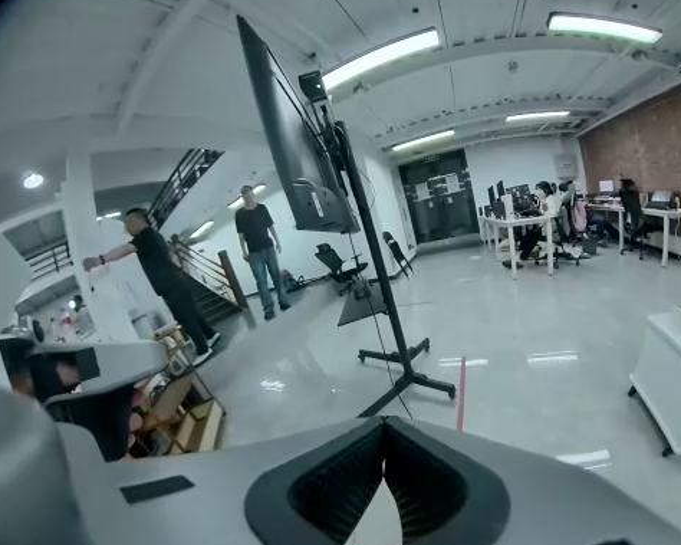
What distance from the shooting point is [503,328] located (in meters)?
1.401

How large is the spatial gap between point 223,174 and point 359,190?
13.672ft

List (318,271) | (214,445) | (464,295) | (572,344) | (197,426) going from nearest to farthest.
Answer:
1. (572,344)
2. (214,445)
3. (197,426)
4. (464,295)
5. (318,271)

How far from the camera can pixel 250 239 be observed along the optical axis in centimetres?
312.8

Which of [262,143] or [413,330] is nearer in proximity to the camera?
[413,330]

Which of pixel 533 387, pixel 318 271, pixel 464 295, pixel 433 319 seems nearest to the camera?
pixel 533 387

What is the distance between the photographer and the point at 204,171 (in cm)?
380.9

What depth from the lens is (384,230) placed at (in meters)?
4.075

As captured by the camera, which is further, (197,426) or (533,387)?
(197,426)

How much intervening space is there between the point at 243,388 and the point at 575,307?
126.64 inches

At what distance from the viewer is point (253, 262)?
3131mm

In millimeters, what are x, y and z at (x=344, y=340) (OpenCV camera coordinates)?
(24, 708, 2227)

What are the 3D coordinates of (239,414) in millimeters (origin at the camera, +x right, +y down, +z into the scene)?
(-862, 1083, 1487)

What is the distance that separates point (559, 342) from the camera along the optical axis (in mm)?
967

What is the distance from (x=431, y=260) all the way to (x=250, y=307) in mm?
4059

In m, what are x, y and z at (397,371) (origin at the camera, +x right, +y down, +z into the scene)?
(0.386, 0.700, 1.390)

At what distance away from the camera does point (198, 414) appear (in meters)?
1.480

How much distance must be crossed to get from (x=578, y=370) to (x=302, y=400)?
186.5cm

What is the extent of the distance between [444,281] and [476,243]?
2706mm

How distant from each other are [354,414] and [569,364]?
4.552 feet

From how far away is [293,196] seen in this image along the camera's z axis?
0.491 m

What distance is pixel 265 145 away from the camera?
3.139 m

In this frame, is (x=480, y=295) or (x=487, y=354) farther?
(x=480, y=295)
